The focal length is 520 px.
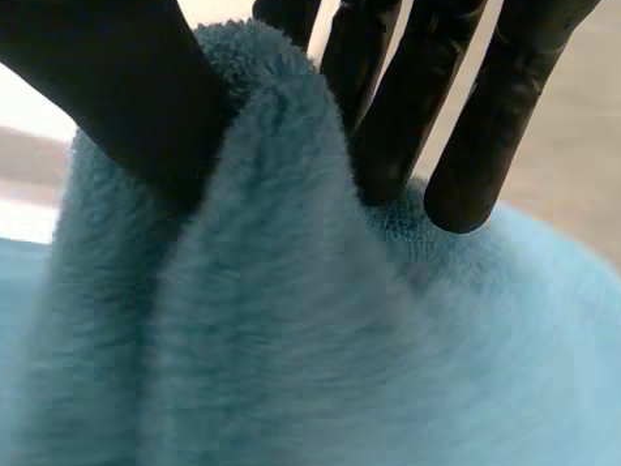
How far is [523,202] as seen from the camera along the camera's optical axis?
1.960 ft

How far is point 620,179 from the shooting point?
1.765 ft

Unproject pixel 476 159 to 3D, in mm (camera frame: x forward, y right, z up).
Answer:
(121, 39, 17)

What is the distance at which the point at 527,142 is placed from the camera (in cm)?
60.0

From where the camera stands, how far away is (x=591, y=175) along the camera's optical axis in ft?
1.821

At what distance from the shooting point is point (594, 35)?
0.564 meters

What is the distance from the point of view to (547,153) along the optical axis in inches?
23.07

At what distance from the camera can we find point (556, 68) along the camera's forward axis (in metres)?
0.587

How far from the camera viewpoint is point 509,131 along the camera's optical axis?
0.121 meters

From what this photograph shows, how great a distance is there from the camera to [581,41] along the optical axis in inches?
22.49
